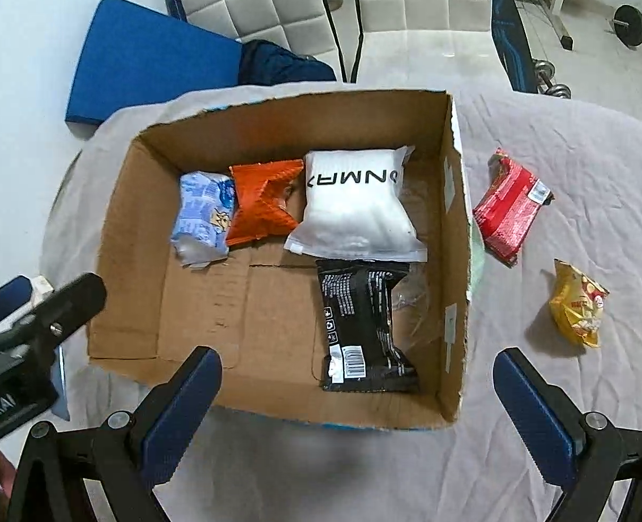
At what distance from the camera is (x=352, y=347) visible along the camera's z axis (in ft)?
0.924

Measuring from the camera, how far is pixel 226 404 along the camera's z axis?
0.210 meters

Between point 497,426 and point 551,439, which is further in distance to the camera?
point 497,426

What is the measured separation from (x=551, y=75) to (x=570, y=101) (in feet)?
3.803

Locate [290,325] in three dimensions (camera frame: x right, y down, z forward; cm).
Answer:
(-3.2, 6.5, 32.6)

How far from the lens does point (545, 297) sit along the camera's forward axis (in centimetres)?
26.8

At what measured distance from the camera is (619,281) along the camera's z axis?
0.243m

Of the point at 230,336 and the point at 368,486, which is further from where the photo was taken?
the point at 230,336

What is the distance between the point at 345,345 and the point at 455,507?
206 mm

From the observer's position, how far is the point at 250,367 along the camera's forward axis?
323mm

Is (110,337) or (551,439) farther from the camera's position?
(110,337)

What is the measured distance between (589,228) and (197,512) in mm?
567

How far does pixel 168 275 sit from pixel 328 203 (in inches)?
9.16

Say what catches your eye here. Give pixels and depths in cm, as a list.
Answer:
- black bag (365, 325): 27.8 cm
- red bag (511, 208): 27.4 cm
- yellow bag (578, 302): 22.1 cm

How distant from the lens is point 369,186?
0.271m

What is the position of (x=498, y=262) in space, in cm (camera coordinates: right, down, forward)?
(17.6, 0.2, 29.0)

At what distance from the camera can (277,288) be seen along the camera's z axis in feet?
1.119

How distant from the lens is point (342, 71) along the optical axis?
808 mm
